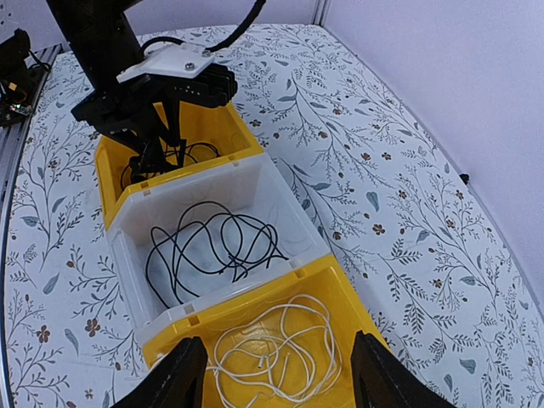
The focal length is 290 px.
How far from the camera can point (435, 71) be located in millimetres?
466

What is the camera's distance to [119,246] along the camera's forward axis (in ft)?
0.804

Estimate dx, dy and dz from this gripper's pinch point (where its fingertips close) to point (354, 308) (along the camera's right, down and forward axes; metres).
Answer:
(0.063, 0.032, 0.118)

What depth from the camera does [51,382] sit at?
0.628ft

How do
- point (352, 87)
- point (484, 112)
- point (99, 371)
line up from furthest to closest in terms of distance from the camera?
1. point (352, 87)
2. point (484, 112)
3. point (99, 371)

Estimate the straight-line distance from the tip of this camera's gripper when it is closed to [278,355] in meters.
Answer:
0.179

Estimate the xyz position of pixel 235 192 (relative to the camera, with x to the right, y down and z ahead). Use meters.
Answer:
(-0.039, -0.010, 0.299)

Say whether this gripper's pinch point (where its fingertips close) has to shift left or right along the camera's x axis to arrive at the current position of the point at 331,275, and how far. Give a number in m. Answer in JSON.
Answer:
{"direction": "right", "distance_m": 0.046}

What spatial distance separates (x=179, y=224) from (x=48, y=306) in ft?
0.591

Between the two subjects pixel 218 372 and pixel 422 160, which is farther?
pixel 422 160

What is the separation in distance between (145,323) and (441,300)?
1.092 ft

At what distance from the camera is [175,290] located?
26.9cm

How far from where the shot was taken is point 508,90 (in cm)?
33.6

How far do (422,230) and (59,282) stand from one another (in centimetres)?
45.8

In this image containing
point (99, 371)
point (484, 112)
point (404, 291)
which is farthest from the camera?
point (484, 112)

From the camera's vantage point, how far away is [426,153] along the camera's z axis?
0.461 metres

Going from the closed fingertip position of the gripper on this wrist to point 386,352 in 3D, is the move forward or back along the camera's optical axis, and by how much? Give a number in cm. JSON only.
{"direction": "back", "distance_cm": 1.7}

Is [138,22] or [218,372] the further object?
[138,22]

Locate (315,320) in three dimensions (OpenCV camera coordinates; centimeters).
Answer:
(4.3, 11.7, 27.1)

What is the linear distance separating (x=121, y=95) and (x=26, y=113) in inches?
14.50

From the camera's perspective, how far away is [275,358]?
246 mm

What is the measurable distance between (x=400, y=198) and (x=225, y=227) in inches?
9.79

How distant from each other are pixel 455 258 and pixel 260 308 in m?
0.292

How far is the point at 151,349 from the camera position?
0.197 metres

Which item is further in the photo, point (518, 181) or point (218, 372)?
point (518, 181)

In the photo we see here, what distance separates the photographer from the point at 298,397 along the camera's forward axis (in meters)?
0.228

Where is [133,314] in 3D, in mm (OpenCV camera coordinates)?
(-123, 98, 221)
